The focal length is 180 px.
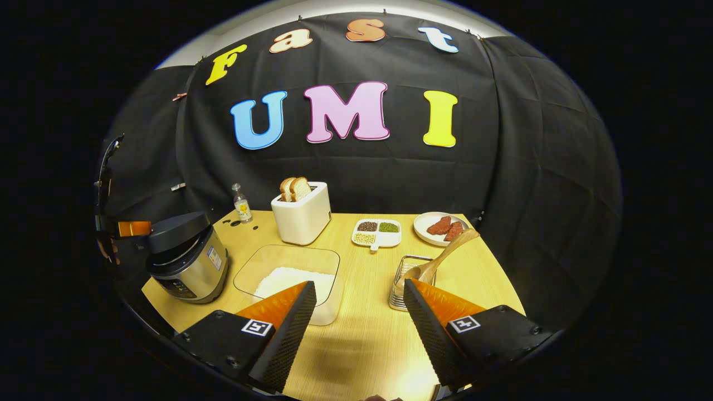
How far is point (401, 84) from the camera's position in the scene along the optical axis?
0.59 m

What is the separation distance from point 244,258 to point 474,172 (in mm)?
1076

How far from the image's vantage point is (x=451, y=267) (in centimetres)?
40.4

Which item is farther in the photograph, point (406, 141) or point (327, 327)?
point (406, 141)

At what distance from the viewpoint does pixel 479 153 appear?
70.3 centimetres

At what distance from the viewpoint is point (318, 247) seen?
0.54 meters

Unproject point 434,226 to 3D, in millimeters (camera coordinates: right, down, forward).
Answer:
(277, 86, 595)

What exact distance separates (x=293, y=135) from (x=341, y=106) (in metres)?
0.25

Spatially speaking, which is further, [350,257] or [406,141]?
[406,141]

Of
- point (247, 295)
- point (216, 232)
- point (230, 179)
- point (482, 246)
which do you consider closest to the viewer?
point (247, 295)

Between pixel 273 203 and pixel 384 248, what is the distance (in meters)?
0.37

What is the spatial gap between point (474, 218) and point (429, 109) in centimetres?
71.0

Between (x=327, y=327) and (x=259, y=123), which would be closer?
(x=327, y=327)

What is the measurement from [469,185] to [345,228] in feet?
2.21

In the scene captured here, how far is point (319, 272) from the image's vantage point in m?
0.41

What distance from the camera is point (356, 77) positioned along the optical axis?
1.912 ft

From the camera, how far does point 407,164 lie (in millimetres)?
749

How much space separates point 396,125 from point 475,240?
60.1 cm

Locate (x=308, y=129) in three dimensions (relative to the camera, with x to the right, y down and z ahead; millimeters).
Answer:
(-212, -373, 689)

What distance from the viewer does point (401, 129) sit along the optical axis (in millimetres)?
683

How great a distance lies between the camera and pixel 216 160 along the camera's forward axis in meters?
0.75

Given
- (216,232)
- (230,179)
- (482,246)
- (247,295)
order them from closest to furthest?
(247,295)
(482,246)
(216,232)
(230,179)

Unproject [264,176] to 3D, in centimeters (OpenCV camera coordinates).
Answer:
(-45.7, -16.0, 78.9)
